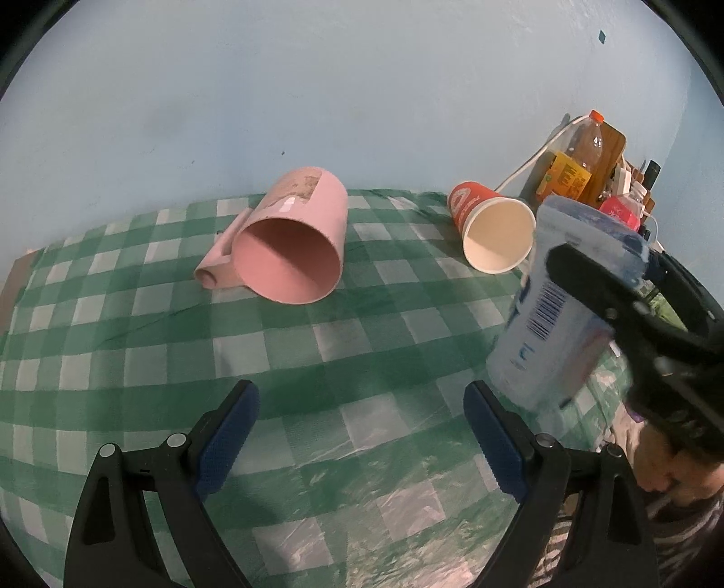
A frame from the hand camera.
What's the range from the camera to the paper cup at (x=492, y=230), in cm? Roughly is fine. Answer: 28 centimetres.
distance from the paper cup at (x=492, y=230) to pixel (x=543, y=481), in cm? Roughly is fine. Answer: 29 centimetres.
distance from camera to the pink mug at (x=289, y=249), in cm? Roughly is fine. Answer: 22 centimetres.
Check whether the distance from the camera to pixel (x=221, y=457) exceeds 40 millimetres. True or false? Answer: True.
